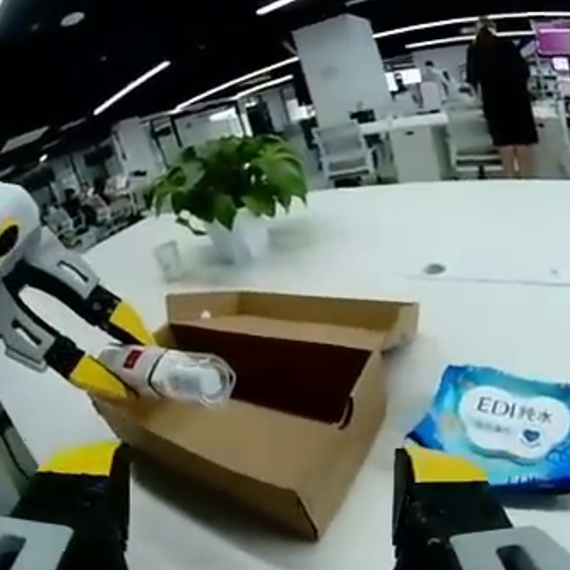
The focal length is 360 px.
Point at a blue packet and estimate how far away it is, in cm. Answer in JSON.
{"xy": [529, 430], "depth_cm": 22.2}
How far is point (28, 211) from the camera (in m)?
0.192
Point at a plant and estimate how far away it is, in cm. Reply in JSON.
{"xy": [230, 173], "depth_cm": 75.2}
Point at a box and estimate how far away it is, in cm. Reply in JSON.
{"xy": [283, 451], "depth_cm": 33.8}
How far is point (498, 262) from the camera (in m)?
0.520
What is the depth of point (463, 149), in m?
2.700
